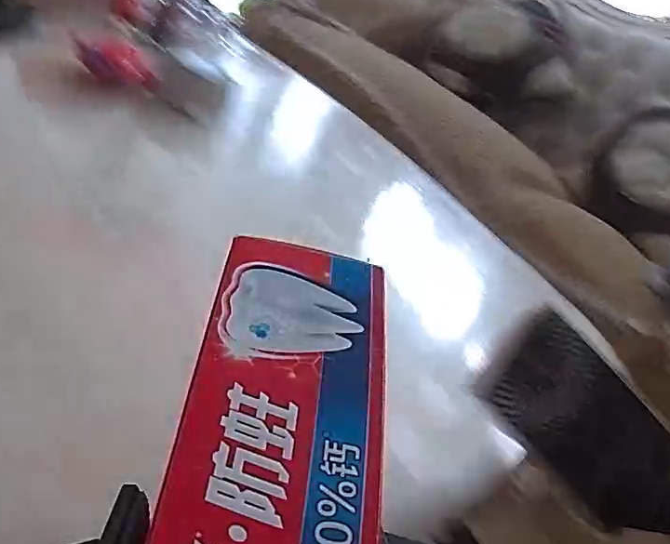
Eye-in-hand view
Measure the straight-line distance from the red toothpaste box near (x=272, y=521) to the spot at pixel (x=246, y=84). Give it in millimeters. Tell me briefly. Somewhere around 612 millimeters.
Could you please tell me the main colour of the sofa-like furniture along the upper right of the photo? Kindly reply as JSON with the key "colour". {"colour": "brown"}
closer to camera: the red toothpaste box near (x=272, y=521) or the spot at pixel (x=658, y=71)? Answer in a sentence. The red toothpaste box near (x=272, y=521) is the nearer one.
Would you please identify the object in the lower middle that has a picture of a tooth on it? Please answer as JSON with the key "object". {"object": "toothpaste box"}
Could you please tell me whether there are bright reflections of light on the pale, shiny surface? Yes, there are bright reflections on the pale, shiny surface.
